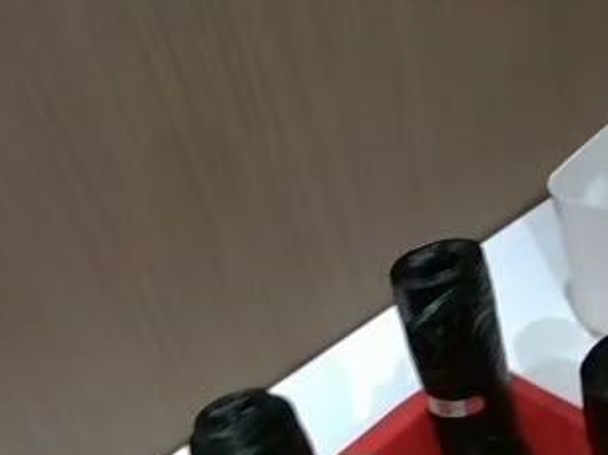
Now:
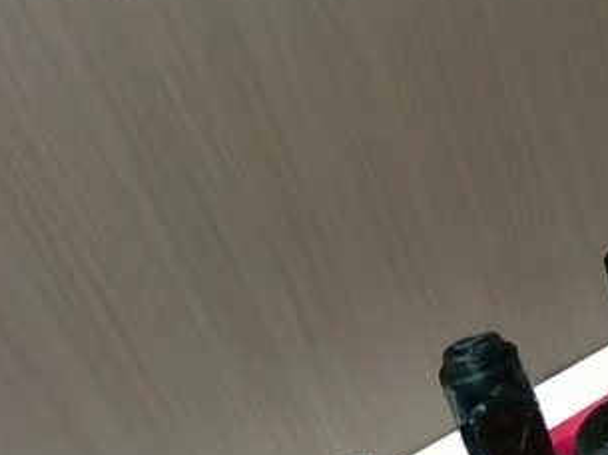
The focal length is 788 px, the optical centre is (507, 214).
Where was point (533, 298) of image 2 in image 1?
[276, 283]
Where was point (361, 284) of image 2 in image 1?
[52, 287]
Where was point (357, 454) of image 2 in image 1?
out of view
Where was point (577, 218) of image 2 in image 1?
[328, 189]
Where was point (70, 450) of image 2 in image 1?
out of view
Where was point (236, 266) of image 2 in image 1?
out of view
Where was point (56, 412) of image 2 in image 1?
out of view
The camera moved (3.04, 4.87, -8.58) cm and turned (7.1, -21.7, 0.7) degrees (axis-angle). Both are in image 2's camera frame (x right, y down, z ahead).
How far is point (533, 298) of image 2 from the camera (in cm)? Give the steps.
In image 1: (276, 283)
Lens distortion: small
With the camera's turn undone = (276, 283) rotated by (-7.1, 21.7, -0.7) degrees = (581, 381)
Parallax in y = 381 - 298 = 83 px
Pixels from centre = 381 - 214 = 167 px
Depth = (focal length * move down - pixels from centre * move ahead) / parallax = (788 * 4.87 - 167 * (-8.58)) / 83 = (3837.56 - (-1432.86)) / 83 = 5270.42 / 83 = 63.5 cm
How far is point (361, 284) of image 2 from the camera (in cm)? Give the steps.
In image 1: (52, 287)
Lens distortion: small
With the camera's turn undone = (52, 287) rotated by (-7.1, 21.7, -0.7) degrees = (389, 376)
Parallax in y = 376 - 284 = 92 px
Pixels from centre = 376 - 214 = 162 px
Depth = (focal length * move down - pixels from centre * move ahead) / parallax = (788 * 4.87 - 162 * (-8.58)) / 92 = (3837.56 - (-1389.96)) / 92 = 5227.52 / 92 = 56.8 cm
